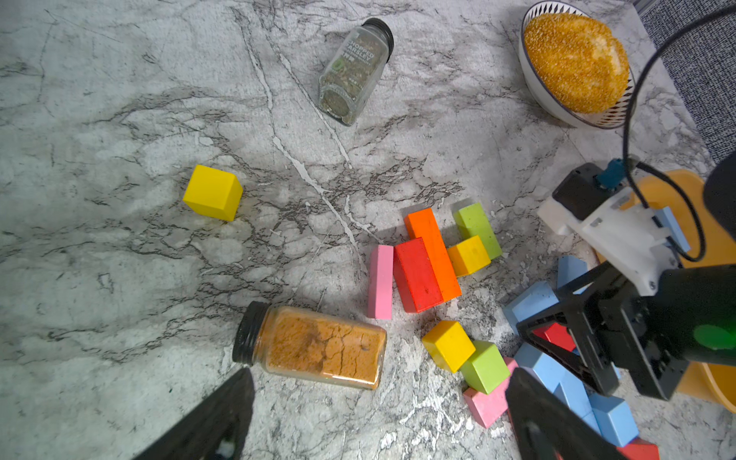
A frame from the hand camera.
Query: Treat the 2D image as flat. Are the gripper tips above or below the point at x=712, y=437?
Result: Above.
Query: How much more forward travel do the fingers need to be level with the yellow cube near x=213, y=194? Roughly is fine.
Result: 13 cm.
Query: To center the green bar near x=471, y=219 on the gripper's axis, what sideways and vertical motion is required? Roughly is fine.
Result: Right: 10 cm; down: 2 cm.
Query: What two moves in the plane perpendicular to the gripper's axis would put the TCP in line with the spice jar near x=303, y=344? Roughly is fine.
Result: Left: 5 cm; down: 6 cm.
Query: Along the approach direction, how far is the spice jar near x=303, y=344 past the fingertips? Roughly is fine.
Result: 6 cm.
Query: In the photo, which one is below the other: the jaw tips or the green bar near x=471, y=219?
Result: The jaw tips.
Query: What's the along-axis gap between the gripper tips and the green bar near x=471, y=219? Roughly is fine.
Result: 19 cm.
